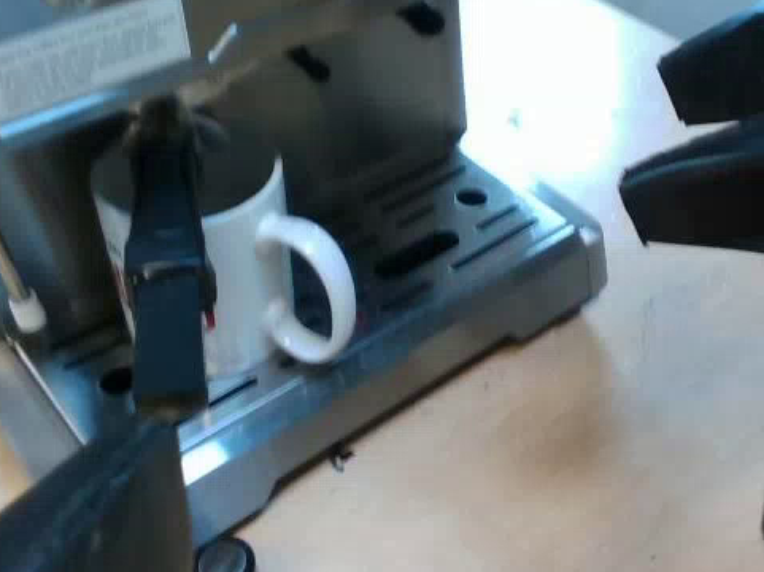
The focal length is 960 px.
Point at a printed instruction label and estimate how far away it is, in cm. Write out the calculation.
Pixel: (32, 72)
Edge pixels: (69, 21), (92, 89)
Apparent span = √((92 − 69)² + (89 − 21)²) = 72 px
Physical span ≈ 2.3 cm
Distance from the camera = focal length × physical span ÷ apparent span = 960 × 2.3 ÷ 72 = 30.7 cm
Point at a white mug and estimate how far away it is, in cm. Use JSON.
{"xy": [251, 234], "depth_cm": 41.0}
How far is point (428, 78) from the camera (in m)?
0.572
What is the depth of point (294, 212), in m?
0.547
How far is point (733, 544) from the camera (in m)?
0.467
